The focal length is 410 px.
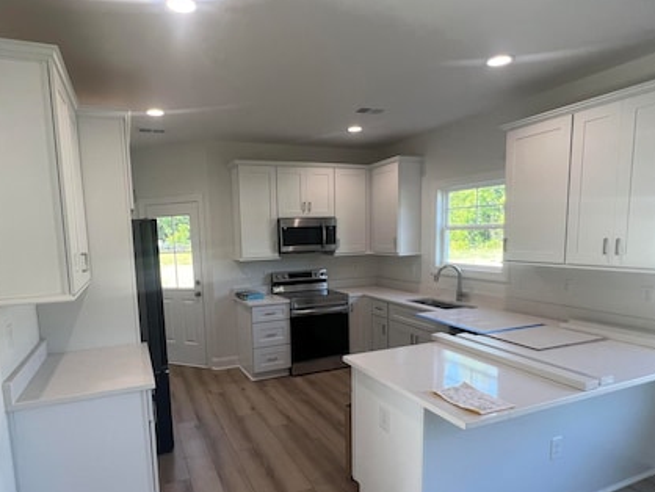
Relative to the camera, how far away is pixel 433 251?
15.0ft

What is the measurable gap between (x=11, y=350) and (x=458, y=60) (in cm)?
297

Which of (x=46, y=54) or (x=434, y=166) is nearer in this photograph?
(x=46, y=54)

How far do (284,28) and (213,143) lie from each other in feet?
8.83

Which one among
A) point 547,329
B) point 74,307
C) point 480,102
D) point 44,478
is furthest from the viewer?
point 480,102

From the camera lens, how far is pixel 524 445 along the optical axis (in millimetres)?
2111

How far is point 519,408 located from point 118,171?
254 centimetres

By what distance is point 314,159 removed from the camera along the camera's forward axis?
5212mm

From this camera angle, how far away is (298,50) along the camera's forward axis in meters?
2.41

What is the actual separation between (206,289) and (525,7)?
381cm

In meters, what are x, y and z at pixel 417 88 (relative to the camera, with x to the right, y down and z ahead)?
(0.63, -1.12, 3.20)

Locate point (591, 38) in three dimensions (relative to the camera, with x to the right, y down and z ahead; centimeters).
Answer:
(143, -111, 253)

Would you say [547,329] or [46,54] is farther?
[547,329]

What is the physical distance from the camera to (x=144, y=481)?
1.87 meters

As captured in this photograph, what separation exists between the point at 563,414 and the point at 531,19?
2.03 meters

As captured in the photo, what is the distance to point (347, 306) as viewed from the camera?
4.71 m

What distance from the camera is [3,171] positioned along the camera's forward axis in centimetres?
161

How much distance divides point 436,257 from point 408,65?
2312 millimetres

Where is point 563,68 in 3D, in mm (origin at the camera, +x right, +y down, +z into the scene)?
(1520, -1136, 2976)

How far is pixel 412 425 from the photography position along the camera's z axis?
6.14 ft

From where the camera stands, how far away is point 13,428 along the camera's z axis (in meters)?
1.63

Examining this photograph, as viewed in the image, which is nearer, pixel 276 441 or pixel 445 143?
pixel 276 441

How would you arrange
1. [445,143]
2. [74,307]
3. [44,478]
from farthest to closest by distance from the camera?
1. [445,143]
2. [74,307]
3. [44,478]
